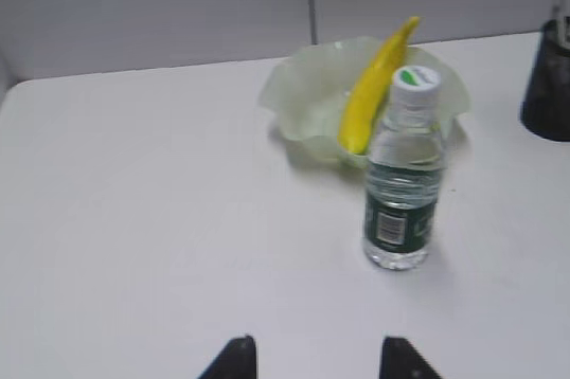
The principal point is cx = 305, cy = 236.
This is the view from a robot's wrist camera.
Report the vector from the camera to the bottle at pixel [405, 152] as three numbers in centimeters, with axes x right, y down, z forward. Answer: 7.1, -5.7, 37.0
